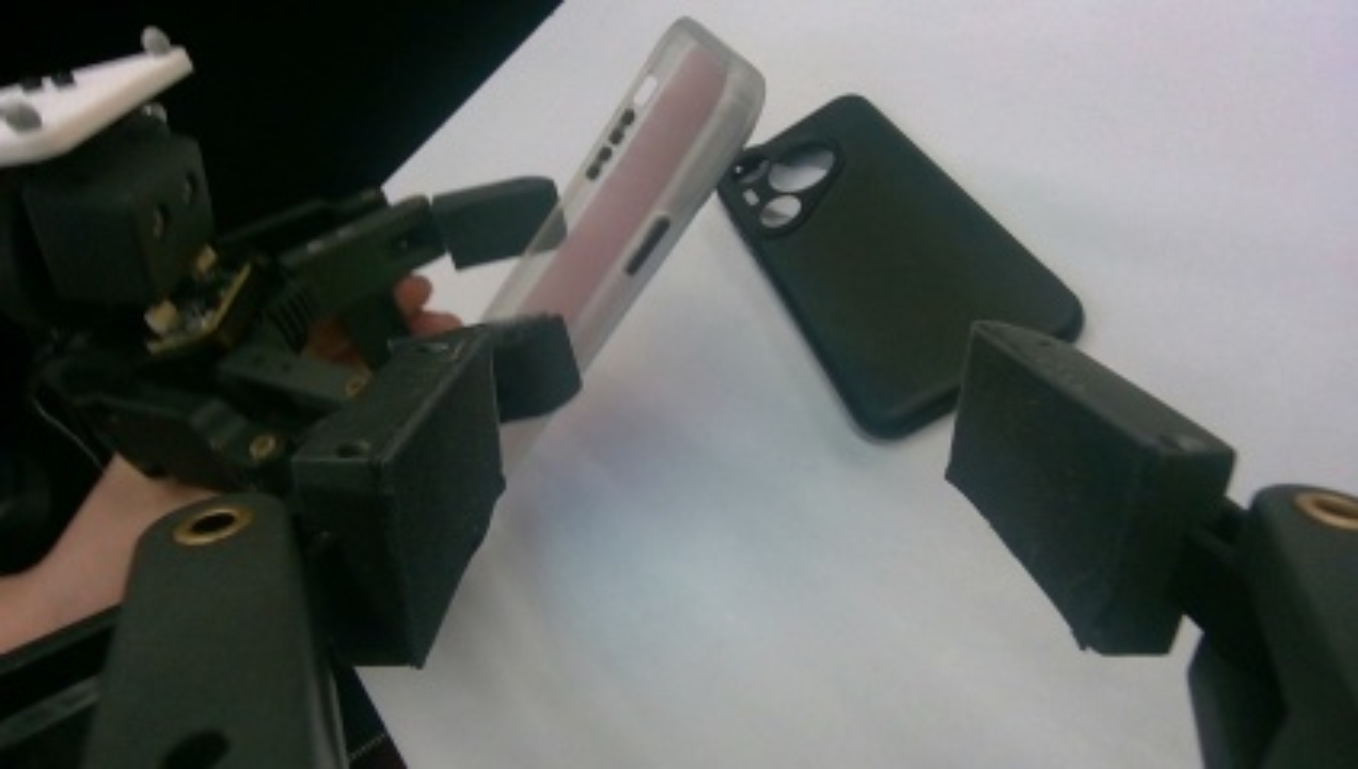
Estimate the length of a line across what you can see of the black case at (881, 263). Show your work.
Actual span ≈ 7.5 cm
Edges: (796, 316), (976, 205)
Span in pixels = √((976 − 796)² + (316 − 205)²) = 211 px
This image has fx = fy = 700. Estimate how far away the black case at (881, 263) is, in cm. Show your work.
Depth = focal length × actual span / span in pixels = 700 × 7.5 / 211 = 24.9 cm
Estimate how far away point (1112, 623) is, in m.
0.074
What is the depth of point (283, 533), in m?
0.068
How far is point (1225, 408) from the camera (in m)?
0.186
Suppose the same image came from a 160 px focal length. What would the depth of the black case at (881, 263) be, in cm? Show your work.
Depth = focal length × actual span / span in pixels = 160 × 7.5 / 211 = 5.7 cm
